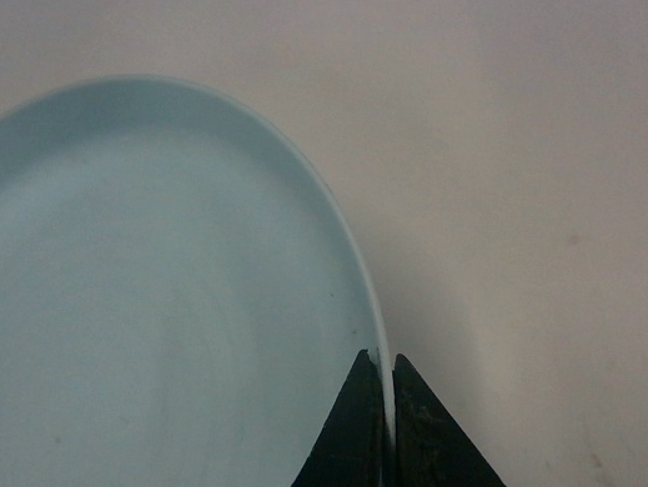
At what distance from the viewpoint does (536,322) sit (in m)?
0.17

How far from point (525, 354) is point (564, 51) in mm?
151

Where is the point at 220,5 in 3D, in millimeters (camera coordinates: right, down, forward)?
(-53, -121, 257)

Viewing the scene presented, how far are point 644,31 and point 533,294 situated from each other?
0.16 m

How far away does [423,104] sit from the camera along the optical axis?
223 mm

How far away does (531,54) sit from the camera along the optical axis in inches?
9.24

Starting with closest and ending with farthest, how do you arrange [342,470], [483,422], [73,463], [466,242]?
[342,470] → [73,463] → [483,422] → [466,242]

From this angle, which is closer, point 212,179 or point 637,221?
point 212,179

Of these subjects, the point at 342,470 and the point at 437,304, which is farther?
the point at 437,304

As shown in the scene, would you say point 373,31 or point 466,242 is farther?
point 373,31

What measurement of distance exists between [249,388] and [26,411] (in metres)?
0.07

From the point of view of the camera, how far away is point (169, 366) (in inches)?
5.09

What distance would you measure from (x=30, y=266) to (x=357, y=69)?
158mm

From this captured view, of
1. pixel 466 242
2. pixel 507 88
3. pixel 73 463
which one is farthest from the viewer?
pixel 507 88

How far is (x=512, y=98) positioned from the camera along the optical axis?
223 millimetres

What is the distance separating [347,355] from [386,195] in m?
0.10

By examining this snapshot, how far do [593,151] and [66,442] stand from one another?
216 mm

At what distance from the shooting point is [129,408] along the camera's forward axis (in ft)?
0.42

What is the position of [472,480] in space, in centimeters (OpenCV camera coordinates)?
(2.0, 3.3, 6.8)

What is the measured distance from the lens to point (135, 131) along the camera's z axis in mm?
150

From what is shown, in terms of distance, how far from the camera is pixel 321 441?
74 mm

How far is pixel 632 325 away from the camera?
173 mm

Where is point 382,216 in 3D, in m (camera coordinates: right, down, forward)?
(0.023, -0.010, 0.196)
